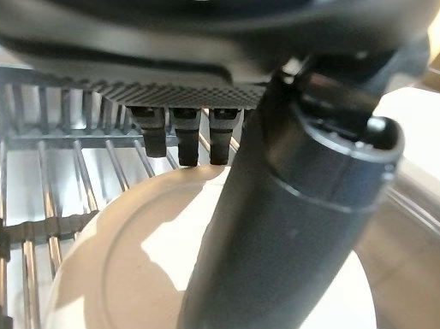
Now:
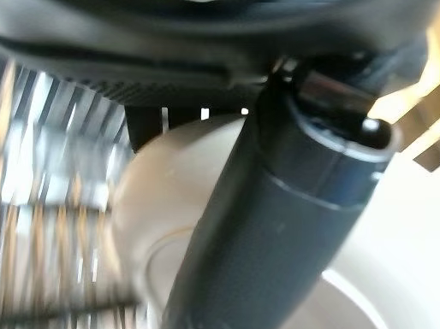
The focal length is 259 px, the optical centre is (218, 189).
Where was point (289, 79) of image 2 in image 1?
on the gripper
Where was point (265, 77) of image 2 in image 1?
on the gripper
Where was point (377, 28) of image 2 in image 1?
on the gripper
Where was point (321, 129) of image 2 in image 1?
on the gripper
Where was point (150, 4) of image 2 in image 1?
on the gripper
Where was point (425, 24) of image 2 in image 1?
on the gripper
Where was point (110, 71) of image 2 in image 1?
on the gripper
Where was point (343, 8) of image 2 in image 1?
on the gripper
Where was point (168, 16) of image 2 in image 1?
on the gripper
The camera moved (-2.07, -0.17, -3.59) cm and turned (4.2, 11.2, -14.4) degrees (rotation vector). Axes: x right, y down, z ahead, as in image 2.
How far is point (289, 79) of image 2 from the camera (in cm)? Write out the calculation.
In image 1: it moves with the camera, so can't triangulate
Estimated depth ≈ 5.1 cm
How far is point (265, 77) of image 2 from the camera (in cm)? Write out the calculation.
In image 1: it moves with the camera, so can't triangulate
Estimated depth ≈ 5.4 cm
